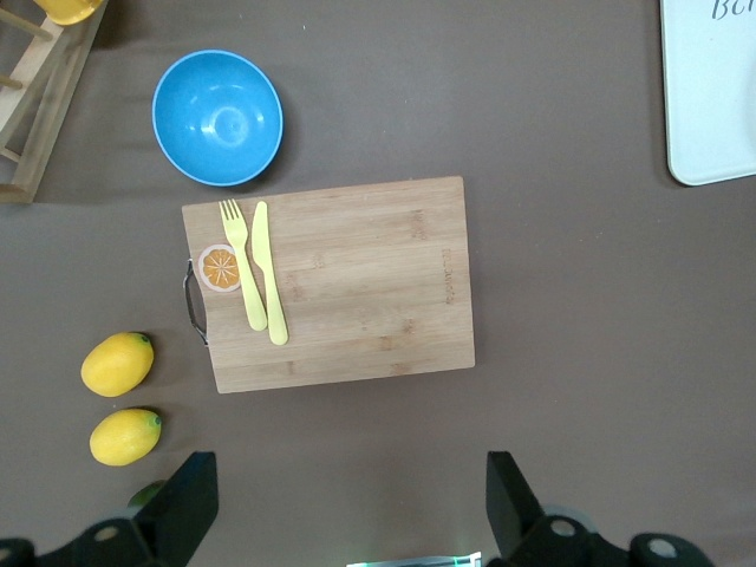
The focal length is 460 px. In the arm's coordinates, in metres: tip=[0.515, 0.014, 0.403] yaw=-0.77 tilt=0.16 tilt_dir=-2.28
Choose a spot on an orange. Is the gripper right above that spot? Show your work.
Orange: at (219, 268)
Going straight down, the gripper lands at: (369, 260)
Offset right in the image ≈ -0.178 m
Offset up in the image ≈ -0.004 m
Image right, in the arm's axes = (cos(yaw), sin(yaw)) = (cos(-0.77), sin(-0.77)) = (0.718, -0.696)
Image up, in the arm's axes = (-sin(yaw), cos(yaw)) = (0.696, 0.718)
Move = offset right × image right + offset up × image up = -0.178 × (0.718, -0.696) + (-0.004) × (0.696, 0.718) = (-0.131, 0.121) m
New position = tip + move = (0.515, 0.014) + (-0.131, 0.121) = (0.384, 0.135) m
Distance to move = √((-0.131)² + 0.121²) = 0.178 m
Lined up (within 0.02 m)? 0.178 ≥ 0.02, so no
